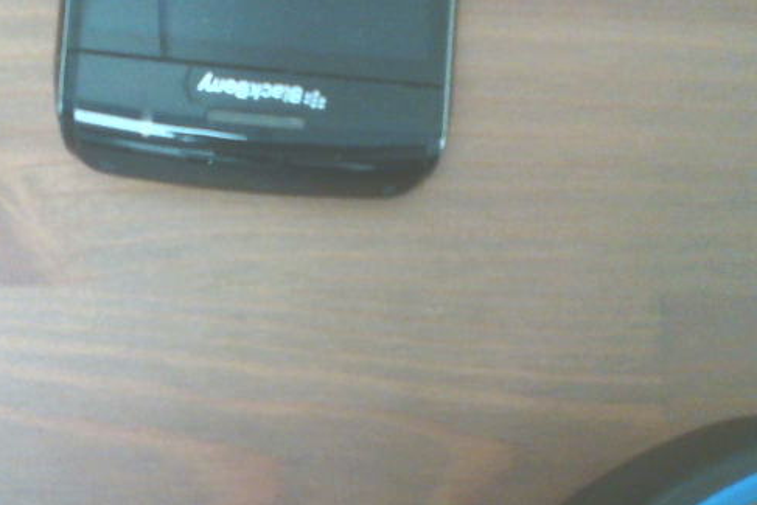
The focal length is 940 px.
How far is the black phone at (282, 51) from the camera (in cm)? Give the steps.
Actual span ≈ 5.9 cm
Opposite edges: (59, 38), (453, 61)
Apparent span = √((453 − 59)² + (61 − 38)²) = 395 px
Depth = focal length × actual span / apparent span = 940 × 5.9 / 395 = 14.0 cm
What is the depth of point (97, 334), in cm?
14.6
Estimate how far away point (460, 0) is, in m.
0.156
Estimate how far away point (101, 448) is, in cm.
14.4
